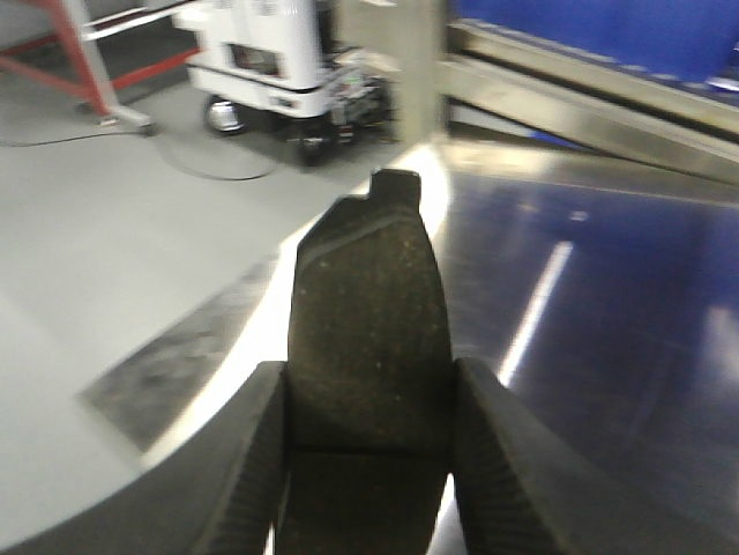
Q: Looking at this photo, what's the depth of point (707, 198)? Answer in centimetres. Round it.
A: About 56 cm.
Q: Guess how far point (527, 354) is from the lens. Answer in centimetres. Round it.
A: Point (527, 354) sits about 42 cm away.
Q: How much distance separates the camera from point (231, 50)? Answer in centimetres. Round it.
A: Its depth is about 227 cm.
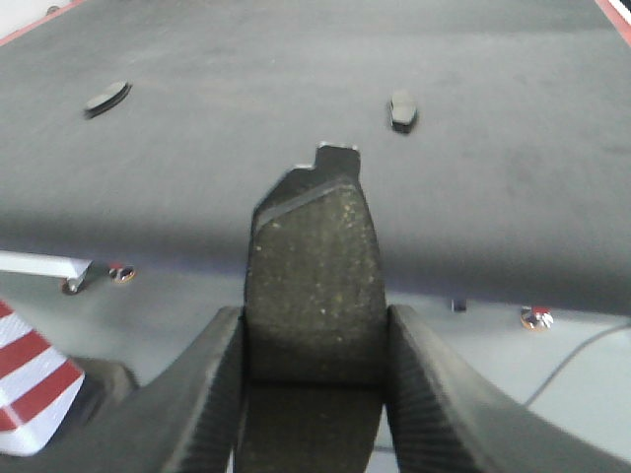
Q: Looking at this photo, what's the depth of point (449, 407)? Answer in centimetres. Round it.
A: About 8 cm.
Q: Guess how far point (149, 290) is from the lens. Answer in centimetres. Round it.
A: Point (149, 290) sits about 167 cm away.
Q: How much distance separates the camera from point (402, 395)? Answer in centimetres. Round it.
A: Its depth is about 10 cm.
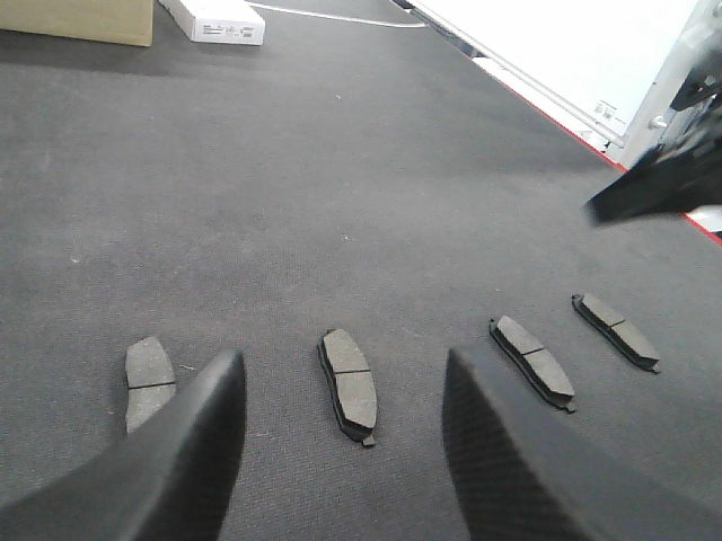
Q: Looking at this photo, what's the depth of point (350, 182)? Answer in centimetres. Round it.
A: About 74 cm.
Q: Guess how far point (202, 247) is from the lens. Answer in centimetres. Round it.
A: Point (202, 247) sits about 56 cm away.
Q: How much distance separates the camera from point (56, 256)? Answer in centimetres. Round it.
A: Its depth is about 51 cm.
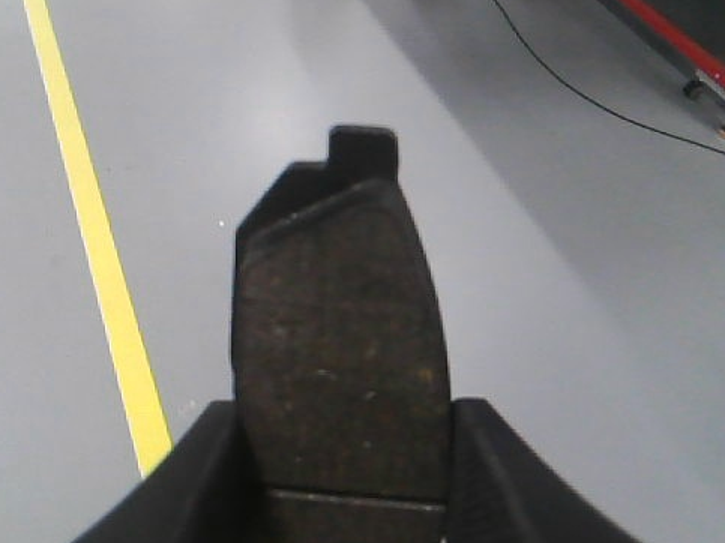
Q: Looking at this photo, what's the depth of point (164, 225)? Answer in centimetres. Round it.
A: About 156 cm.
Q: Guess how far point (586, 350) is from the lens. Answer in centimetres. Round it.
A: Point (586, 350) sits about 158 cm away.
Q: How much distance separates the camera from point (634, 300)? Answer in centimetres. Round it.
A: Its depth is about 173 cm.
